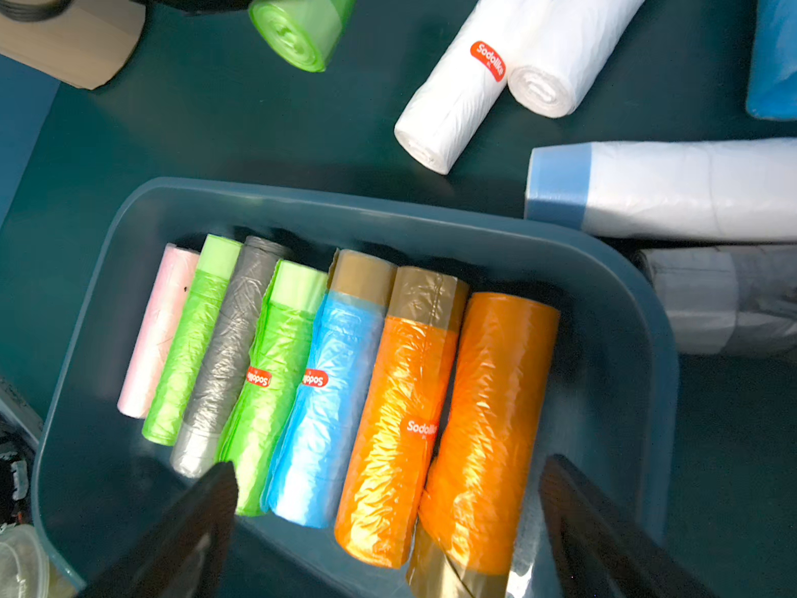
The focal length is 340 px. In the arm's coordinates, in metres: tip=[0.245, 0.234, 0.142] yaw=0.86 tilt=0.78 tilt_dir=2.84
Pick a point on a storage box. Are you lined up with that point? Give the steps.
Storage box: pixel (651, 329)
Where the gripper would land if lowered vertically: (449, 439)
Gap right in the image ≈ 0.083 m
Gap up in the image ≈ 0.045 m
Image right, in the arm's axes = (cos(yaw), sin(yaw)) = (cos(0.86), sin(0.86)) = (0.652, 0.758)
Image up, in the arm's axes = (-sin(yaw), cos(yaw)) = (-0.758, 0.652)
Move = gap right · image right + gap up · image up = 0.083 · (0.652, 0.758) + 0.045 · (-0.758, 0.652) = (0.020, 0.092) m
Target = tip + move = (0.245, 0.234) + (0.020, 0.092) = (0.265, 0.326) m
Length of the move = √(0.020² + 0.092²) = 0.094 m
Lined up (within 0.02 m)? 0.094 ≥ 0.02, so no
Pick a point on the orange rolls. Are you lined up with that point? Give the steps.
Orange rolls: pixel (489, 414)
Where the gripper would land if lowered vertically: (449, 439)
Gap right in the image ≈ 0.021 m
Gap up in the image ≈ 0.013 m
Image right, in the arm's axes = (cos(yaw), sin(yaw)) = (cos(0.86), sin(0.86)) = (0.652, 0.758)
Image up, in the arm's axes = (-sin(yaw), cos(yaw)) = (-0.758, 0.652)
Move = gap right · image right + gap up · image up = 0.021 · (0.652, 0.758) + 0.013 · (-0.758, 0.652) = (0.004, 0.024) m
Target = tip + move = (0.245, 0.234) + (0.004, 0.024) = (0.249, 0.258) m
Length of the move = √(0.004² + 0.024²) = 0.024 m
Lined up (within 0.02 m)? 0.024 ≥ 0.02, so no
